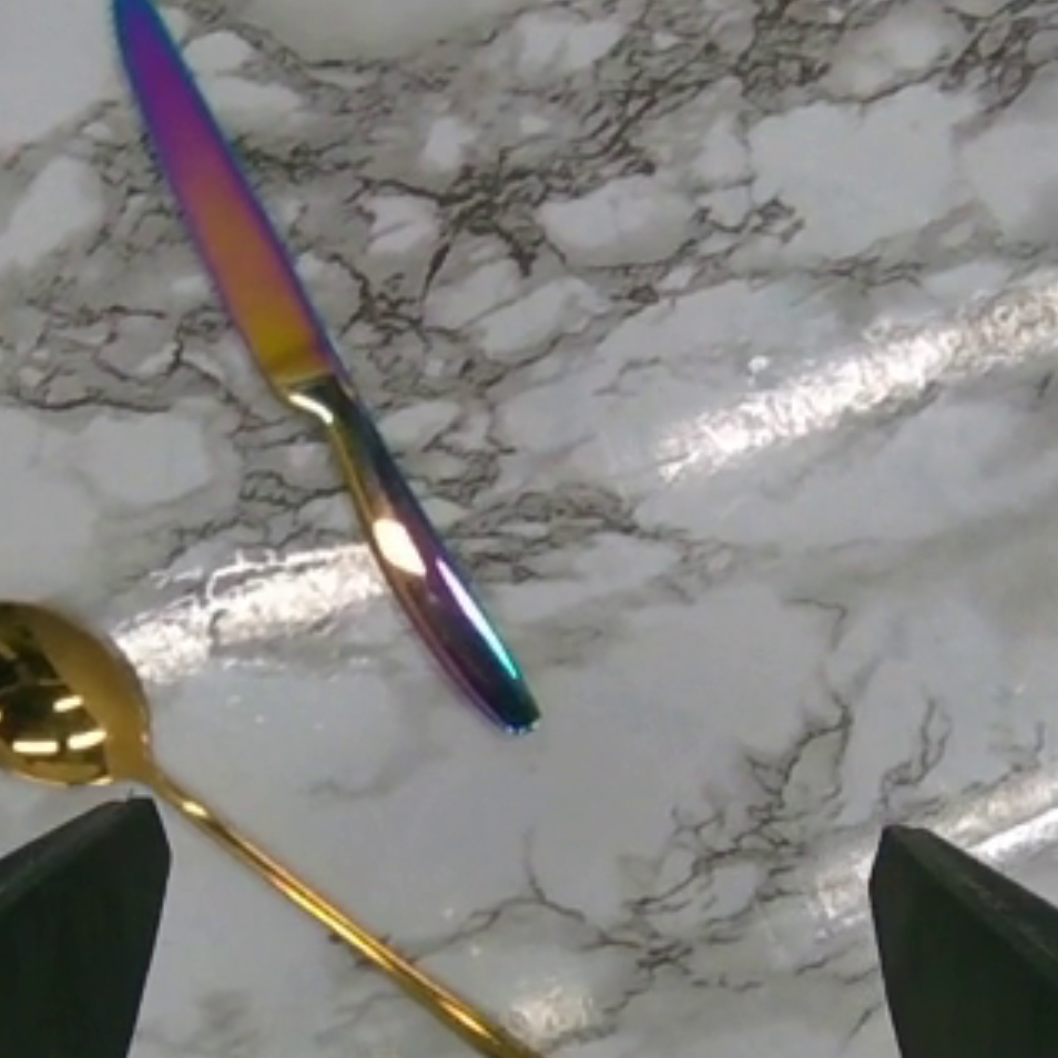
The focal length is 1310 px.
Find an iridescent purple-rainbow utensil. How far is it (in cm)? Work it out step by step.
Pixel: (237, 244)
Opposite edges: (113, 14), (503, 726)
Apparent size = √((503 − 113)² + (726 − 14)²) = 812 px
True size ≈ 20.3 cm
Depth = focal length × true size / apparent size = 1310 × 20.3 / 812 = 32.8 cm
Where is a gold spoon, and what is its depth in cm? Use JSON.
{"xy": [24, 687], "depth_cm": 30.2}
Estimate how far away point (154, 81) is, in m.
0.32
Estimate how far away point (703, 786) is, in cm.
34.5
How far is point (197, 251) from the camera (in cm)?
32.6
